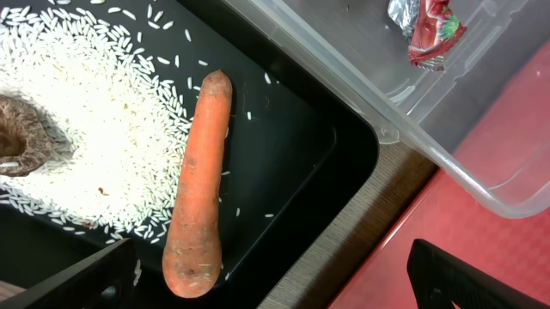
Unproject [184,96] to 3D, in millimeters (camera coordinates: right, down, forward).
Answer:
(-56, -36, 171)

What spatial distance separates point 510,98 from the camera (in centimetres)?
21.0

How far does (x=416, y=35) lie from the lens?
0.524ft

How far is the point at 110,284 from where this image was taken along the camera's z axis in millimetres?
80

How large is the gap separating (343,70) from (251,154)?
83 millimetres

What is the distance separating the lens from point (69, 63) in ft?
0.51

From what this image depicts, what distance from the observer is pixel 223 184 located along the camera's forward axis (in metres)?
0.20

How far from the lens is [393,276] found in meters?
0.26

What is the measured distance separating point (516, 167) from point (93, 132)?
32.5cm

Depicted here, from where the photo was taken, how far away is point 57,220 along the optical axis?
183 millimetres

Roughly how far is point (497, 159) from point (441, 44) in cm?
13.4

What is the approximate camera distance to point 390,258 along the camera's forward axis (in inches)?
9.77

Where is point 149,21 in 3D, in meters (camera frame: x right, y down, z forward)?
(-0.071, -0.075, 0.155)

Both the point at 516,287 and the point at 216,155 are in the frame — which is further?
the point at 516,287

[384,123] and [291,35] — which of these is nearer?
[291,35]

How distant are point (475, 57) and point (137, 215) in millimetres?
259

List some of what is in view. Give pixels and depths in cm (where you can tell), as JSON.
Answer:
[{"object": "clear tub", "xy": [412, 112]}, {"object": "black tray", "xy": [300, 147], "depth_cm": 19.6}]

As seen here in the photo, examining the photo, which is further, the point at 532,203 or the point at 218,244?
the point at 532,203
